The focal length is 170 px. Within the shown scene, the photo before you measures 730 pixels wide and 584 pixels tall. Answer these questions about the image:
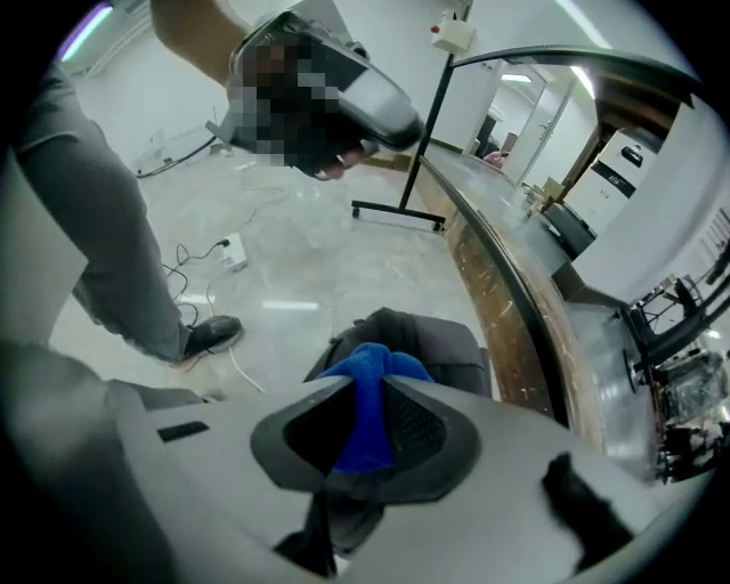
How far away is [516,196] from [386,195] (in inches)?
51.60

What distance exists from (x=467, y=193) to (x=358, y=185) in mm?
793

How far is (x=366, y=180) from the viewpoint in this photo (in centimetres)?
128.6

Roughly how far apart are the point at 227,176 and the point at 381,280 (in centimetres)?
169.9

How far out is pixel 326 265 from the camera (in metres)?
0.70

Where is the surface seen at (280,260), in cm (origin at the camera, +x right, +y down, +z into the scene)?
(-37.7, -13.3, 67.3)

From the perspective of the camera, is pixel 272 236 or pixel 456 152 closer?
pixel 272 236

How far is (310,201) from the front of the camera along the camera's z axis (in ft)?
3.18

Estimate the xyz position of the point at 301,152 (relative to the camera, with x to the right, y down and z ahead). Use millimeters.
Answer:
(-59, -123, 121)

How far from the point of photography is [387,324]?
19.9 cm

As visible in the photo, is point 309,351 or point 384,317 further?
point 309,351

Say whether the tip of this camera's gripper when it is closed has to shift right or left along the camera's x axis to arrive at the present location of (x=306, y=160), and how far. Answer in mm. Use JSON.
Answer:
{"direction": "left", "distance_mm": 50}

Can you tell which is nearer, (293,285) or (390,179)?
(293,285)

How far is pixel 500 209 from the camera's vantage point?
0.80 m

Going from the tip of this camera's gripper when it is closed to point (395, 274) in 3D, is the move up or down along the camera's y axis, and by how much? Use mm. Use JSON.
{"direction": "up", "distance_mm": 130}

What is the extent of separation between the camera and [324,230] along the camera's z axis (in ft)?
2.69

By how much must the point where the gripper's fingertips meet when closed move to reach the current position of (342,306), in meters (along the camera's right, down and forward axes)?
(-0.087, -0.002, 0.501)

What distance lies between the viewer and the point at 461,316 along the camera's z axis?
684mm

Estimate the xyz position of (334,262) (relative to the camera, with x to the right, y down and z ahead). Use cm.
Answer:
(-14.6, -12.3, 71.3)

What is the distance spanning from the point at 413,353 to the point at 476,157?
3.52m

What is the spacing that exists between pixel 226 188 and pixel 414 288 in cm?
153.3

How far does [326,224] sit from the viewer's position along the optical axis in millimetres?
857

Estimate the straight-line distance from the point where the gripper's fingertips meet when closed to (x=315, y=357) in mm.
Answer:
444

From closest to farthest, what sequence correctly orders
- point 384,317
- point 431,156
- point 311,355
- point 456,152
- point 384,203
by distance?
point 384,317
point 311,355
point 384,203
point 431,156
point 456,152

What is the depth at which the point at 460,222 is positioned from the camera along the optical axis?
83.1 cm

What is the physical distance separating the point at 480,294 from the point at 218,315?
1062 millimetres

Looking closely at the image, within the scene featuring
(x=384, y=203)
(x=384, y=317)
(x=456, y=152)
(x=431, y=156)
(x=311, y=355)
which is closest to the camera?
(x=384, y=317)
